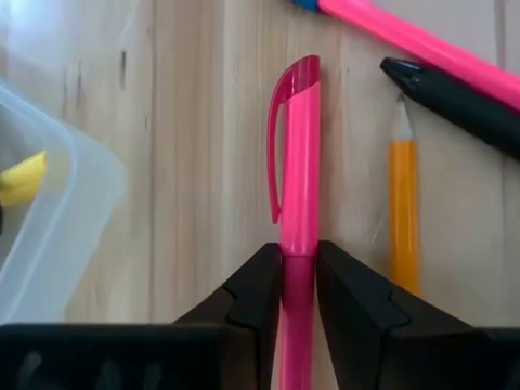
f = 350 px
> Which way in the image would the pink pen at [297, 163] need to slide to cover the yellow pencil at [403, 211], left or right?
Right
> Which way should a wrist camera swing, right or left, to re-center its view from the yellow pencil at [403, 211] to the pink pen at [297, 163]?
Left
